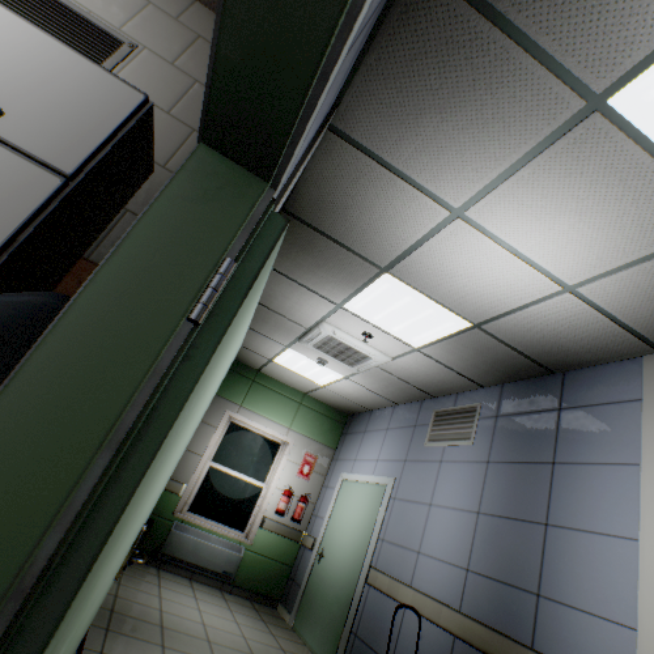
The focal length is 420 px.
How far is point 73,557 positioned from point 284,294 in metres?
3.89

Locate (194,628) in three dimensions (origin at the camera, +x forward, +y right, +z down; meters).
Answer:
(4.80, -1.37, 3.16)

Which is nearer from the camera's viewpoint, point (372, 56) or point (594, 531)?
point (372, 56)

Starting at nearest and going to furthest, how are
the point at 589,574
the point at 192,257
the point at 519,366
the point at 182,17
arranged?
the point at 192,257, the point at 182,17, the point at 589,574, the point at 519,366

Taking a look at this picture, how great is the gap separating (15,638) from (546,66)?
240 cm

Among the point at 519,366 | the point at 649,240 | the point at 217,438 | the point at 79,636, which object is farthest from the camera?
the point at 217,438

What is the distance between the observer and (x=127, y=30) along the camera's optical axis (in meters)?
1.87

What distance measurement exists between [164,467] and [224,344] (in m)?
0.49

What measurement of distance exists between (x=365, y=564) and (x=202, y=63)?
18.0 ft

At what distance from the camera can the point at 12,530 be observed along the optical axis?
2.57ft

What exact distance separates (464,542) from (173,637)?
9.57 feet

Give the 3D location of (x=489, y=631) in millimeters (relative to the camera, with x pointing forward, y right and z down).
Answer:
(3310, 1270, 2331)

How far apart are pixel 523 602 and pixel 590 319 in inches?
86.3

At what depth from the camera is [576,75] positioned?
164 cm

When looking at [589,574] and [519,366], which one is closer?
[589,574]

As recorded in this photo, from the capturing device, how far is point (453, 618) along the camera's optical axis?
370 cm

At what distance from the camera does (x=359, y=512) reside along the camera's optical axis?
617cm

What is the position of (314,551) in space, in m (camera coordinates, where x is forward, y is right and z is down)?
(6.86, -0.16, 3.48)

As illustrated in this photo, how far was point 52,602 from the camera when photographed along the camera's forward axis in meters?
0.85

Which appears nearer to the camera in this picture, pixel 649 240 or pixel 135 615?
pixel 649 240

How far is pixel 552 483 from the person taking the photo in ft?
11.2

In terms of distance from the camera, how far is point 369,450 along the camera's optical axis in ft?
22.4

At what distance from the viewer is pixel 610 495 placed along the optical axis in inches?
116
